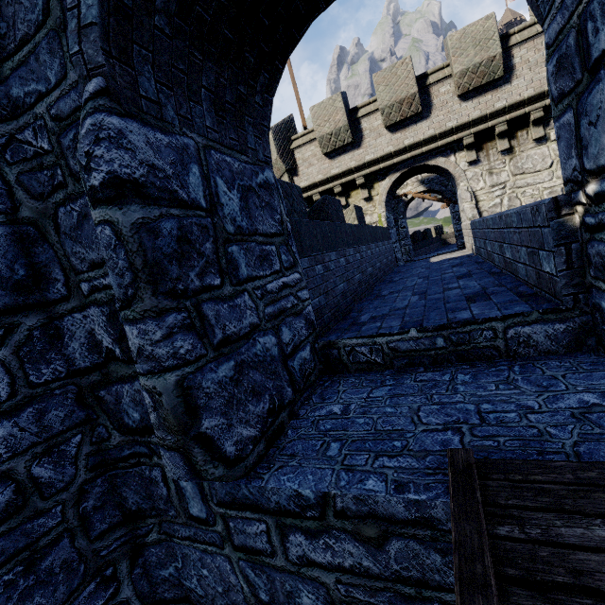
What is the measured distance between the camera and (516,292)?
3896 millimetres

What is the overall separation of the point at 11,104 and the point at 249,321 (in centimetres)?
262

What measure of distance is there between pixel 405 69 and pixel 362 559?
526 inches

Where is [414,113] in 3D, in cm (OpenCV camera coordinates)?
(404, -680, 1091)

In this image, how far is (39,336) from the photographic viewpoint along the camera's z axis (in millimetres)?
2625

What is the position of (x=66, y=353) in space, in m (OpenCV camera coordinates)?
(-2.13, 0.46, 2.73)

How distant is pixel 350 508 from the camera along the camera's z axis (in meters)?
2.00

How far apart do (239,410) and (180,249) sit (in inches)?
52.4

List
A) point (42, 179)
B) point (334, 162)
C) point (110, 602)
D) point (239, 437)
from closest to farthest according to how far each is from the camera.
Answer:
point (239, 437), point (42, 179), point (110, 602), point (334, 162)

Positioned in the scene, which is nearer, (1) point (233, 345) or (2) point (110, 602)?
(1) point (233, 345)

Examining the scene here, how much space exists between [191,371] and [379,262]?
8056 millimetres

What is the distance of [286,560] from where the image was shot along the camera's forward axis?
7.66 ft

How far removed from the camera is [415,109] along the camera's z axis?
10.8 meters

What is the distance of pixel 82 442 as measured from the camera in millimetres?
2754

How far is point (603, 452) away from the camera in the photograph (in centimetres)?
176

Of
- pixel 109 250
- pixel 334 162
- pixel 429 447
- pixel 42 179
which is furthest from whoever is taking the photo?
pixel 334 162

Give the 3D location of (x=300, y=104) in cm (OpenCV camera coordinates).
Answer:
(-11, -889, 1358)

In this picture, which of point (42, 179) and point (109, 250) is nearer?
point (109, 250)

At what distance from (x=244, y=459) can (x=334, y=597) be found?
46.2 inches

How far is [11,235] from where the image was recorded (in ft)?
8.43

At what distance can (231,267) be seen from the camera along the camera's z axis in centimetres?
268

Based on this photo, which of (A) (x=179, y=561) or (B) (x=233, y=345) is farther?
(A) (x=179, y=561)

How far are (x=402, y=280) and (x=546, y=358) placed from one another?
5155 millimetres
